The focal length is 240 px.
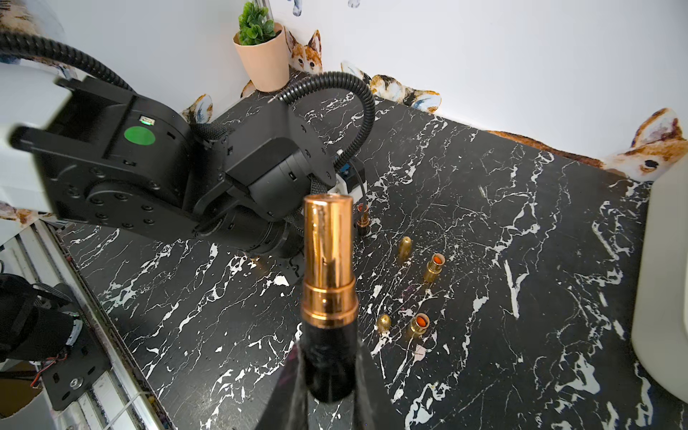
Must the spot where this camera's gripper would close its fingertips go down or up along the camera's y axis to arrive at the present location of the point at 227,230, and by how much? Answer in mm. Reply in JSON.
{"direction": "up", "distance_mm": 41}

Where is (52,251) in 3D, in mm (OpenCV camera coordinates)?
(-548, 63, 470)

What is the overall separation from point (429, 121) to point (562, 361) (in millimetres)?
456

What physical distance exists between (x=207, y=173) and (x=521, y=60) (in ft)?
1.84

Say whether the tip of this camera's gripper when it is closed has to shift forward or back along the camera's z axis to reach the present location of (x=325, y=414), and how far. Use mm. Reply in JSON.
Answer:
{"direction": "back", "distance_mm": 34}

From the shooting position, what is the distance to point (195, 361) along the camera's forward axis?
33.9cm

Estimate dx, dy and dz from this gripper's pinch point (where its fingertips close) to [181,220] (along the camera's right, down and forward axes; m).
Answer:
(-0.099, -0.048, 0.062)

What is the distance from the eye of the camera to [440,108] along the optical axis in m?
0.58

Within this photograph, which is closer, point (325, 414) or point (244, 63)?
point (325, 414)

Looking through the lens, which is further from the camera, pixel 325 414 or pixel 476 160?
pixel 476 160

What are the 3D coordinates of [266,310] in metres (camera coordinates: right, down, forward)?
(-0.102, 0.131, 0.366)

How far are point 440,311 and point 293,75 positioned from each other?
2.370ft

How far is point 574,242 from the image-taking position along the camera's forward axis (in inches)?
14.63

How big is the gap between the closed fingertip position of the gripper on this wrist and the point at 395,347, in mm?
266

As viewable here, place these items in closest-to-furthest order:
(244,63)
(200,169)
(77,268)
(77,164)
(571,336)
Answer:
(77,164), (200,169), (571,336), (77,268), (244,63)

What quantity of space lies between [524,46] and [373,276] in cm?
46.2

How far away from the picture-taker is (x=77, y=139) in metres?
0.13

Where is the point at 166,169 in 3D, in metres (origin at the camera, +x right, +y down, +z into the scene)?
(-0.101, -0.027, 0.146)

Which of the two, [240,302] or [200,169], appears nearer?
[200,169]

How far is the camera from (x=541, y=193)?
1.389 ft

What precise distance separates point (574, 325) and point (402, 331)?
0.22 meters

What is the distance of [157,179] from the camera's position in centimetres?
13.9

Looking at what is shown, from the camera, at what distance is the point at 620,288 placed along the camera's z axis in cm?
33.1

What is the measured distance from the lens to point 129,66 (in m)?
0.54

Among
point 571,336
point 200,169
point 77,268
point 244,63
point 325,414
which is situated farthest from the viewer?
point 244,63

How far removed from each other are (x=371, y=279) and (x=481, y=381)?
175 millimetres

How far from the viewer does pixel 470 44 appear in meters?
0.47
